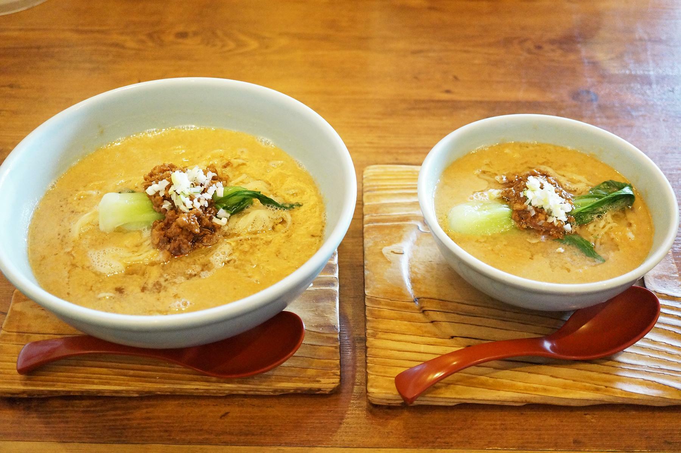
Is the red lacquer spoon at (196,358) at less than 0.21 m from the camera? no
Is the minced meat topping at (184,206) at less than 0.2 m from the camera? no
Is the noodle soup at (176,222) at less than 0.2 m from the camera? no
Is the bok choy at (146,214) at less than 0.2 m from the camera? no
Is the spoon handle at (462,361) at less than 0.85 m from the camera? yes
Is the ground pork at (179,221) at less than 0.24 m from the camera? no
